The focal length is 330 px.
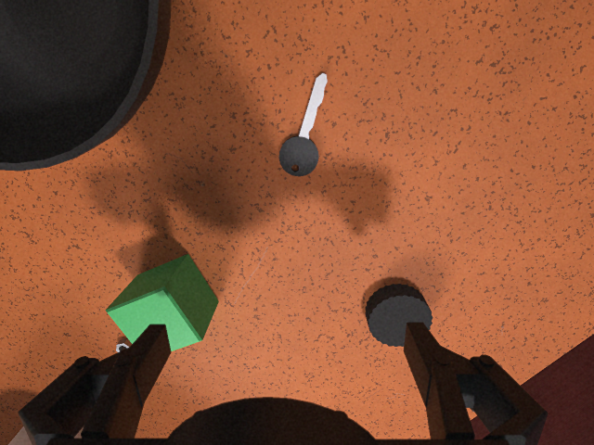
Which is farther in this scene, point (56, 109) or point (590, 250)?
point (590, 250)

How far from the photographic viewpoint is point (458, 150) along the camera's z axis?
173mm

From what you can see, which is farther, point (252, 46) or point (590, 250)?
point (590, 250)

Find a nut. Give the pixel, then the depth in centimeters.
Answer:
[122,345], 22.4 centimeters

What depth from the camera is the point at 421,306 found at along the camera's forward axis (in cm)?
19.5

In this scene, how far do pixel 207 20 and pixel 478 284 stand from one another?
0.207 metres

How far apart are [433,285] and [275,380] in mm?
130

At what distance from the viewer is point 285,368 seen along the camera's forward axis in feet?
0.768

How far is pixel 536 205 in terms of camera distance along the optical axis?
18.2 centimetres

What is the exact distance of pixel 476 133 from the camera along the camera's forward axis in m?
0.169

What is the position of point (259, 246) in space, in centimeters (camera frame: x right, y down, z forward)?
(-2.2, 1.4, 19.8)

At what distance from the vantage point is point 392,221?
0.189 meters

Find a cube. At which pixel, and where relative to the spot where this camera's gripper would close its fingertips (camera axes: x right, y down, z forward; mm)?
(167, 303), offset (-61, -8, 27)

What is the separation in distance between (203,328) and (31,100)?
141mm

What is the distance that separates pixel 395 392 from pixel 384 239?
12.3 cm

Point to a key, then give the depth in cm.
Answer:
(302,144), 17.1 cm

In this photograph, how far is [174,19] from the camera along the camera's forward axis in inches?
6.08

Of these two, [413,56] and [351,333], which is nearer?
[413,56]

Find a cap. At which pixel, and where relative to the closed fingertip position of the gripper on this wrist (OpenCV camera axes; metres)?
[395, 312], offset (0.064, 0.004, 0.055)

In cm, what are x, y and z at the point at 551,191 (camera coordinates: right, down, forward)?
(13.8, -1.7, 17.9)

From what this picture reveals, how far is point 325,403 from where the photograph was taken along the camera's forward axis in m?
0.246
